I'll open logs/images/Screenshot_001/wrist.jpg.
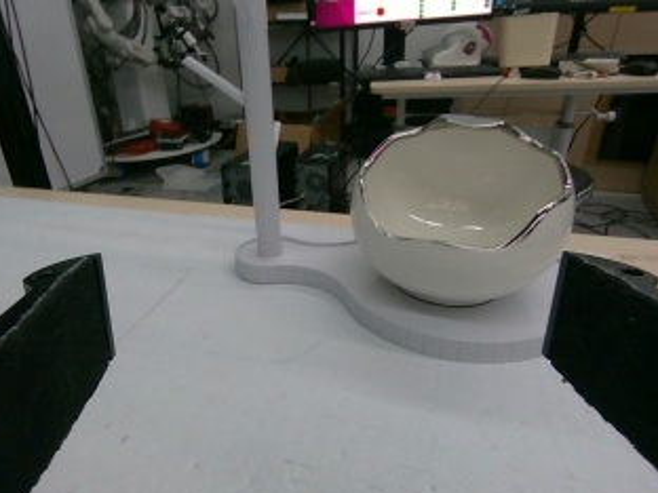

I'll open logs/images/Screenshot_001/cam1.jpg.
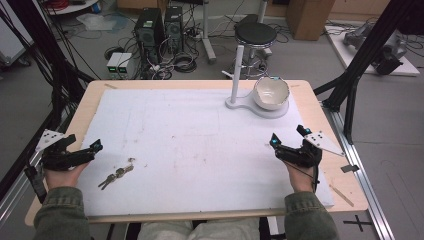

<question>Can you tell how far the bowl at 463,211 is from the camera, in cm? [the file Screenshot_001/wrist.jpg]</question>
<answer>Along the camera's viewing axis, the bowl at 463,211 is 31.7 cm out.</answer>
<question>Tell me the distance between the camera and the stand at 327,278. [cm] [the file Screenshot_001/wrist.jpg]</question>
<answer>The range from the camera to the stand at 327,278 is 34.1 cm.</answer>
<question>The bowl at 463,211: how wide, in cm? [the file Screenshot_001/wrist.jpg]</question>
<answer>The bowl at 463,211 is roughly 12.4 cm across.</answer>
